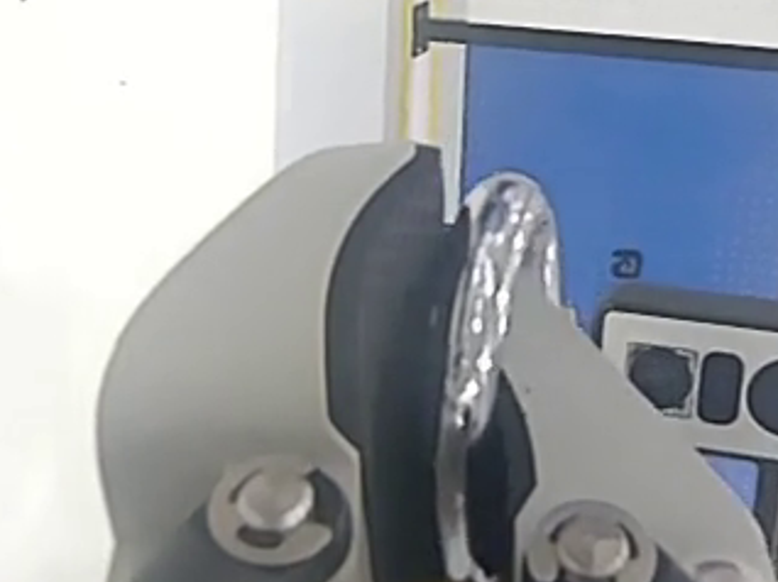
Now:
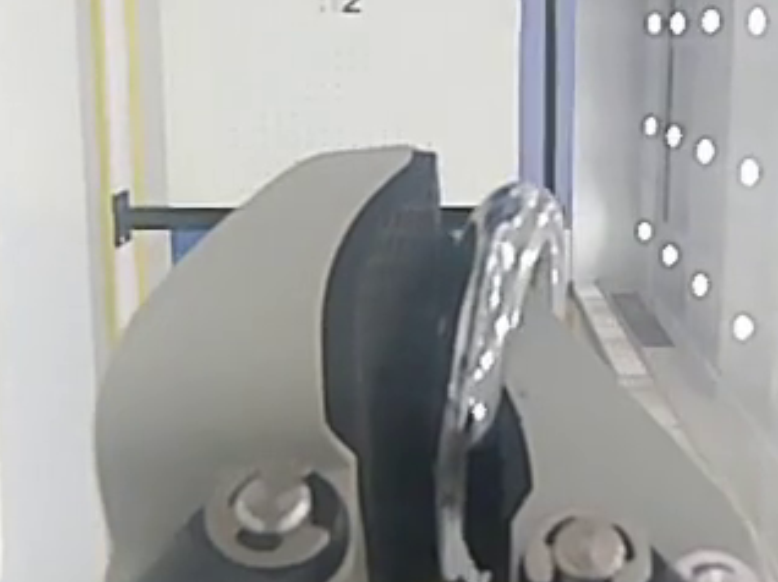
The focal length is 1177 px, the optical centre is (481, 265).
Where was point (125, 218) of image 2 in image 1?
[424, 30]
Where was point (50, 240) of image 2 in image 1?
[343, 50]
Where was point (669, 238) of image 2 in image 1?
out of view
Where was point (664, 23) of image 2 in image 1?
out of view
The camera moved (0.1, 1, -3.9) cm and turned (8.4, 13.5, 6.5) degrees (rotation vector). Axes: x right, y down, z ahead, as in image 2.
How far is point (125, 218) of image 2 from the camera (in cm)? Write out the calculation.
Same point in image 1: (424, 30)
Lens distortion: small
Corrected for the turn = (424, 30) rotated by (-8.4, -13.5, -6.5) degrees = (124, 224)
Disparity in y = 224 − 218 = 6 px, too small to triangulate
Depth ≈ 314.0 cm
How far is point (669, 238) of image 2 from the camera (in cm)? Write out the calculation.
Same point in image 1: out of view, so can't triangulate
Depth ≈ 949.6 cm
